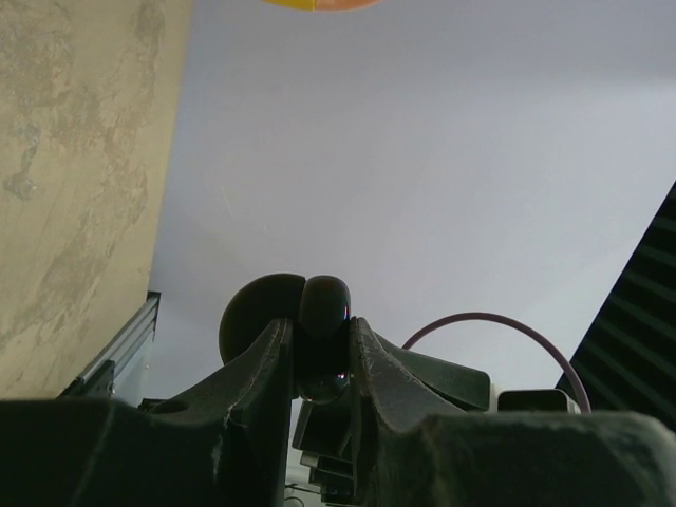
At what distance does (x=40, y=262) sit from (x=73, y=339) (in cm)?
13.7

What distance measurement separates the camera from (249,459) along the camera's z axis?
0.238ft

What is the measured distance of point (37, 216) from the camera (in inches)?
12.92

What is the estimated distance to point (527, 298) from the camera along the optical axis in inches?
33.39

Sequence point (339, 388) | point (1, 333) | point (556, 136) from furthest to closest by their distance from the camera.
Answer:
point (556, 136), point (1, 333), point (339, 388)

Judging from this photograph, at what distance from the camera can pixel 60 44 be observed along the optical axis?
1.005ft

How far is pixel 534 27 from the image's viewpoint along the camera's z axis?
0.679 m

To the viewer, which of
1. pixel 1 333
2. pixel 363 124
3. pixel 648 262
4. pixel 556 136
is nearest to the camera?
pixel 1 333

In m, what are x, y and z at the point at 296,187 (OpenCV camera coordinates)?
(-0.080, -0.119, 0.702)

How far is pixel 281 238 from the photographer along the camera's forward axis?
0.727m

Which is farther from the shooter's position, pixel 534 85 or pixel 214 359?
pixel 214 359

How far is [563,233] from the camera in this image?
81.0 centimetres

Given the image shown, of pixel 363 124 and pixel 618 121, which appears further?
pixel 618 121

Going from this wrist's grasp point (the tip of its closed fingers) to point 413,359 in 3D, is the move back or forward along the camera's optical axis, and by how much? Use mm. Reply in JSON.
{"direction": "forward", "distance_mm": 61}

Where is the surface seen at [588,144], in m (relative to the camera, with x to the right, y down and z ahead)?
(0.457, -0.210, 0.757)

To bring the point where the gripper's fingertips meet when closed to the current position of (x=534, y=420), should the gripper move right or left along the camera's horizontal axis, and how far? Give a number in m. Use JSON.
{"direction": "right", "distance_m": 0.024}

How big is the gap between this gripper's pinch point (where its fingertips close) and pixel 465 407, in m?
0.117

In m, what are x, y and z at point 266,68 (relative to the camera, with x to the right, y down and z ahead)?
(-0.120, -0.294, 0.637)

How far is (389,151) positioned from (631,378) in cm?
209.7

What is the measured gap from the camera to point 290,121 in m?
0.667

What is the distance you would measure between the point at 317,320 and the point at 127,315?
0.573 m

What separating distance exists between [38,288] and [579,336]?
96.8 cm

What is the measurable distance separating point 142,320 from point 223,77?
1.349ft

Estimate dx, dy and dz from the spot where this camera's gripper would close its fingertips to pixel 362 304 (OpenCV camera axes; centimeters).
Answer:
(4.6, 6.7, 64.8)

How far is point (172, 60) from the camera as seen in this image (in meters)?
0.548

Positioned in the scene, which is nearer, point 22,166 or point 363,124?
point 22,166

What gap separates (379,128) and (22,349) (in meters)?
0.564
